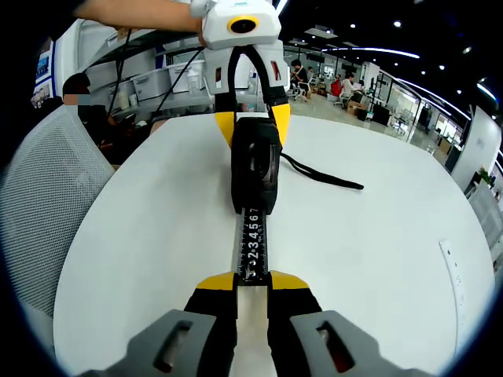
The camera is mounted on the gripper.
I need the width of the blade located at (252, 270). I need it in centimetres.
2.2 cm

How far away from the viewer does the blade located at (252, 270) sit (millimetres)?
115 mm

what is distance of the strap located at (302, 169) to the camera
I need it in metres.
0.240 m

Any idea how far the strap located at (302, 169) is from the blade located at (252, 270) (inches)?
6.8 in

